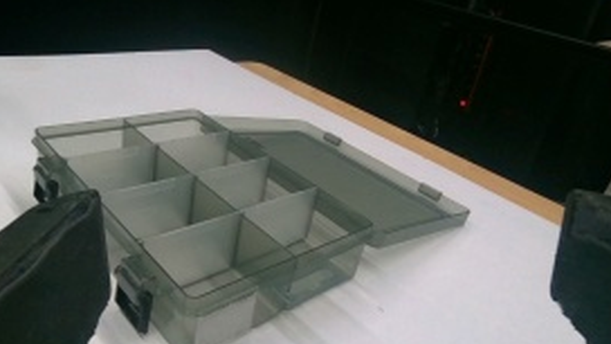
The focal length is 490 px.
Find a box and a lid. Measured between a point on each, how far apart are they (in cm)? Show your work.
Box: pixel (196, 246), depth ≈ 26.5 cm
Lid: pixel (403, 205), depth ≈ 40.0 cm
Gap across the image ≈ 14.6 cm
Depth gap = 40.0 − 26.5 = 13.5 cm
Distance = √(gap across the image² + depth gap²) = √(14.6² + 13.5²) = 19.9 cm
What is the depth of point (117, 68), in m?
0.600
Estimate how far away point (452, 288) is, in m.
0.320
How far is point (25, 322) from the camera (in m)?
0.063
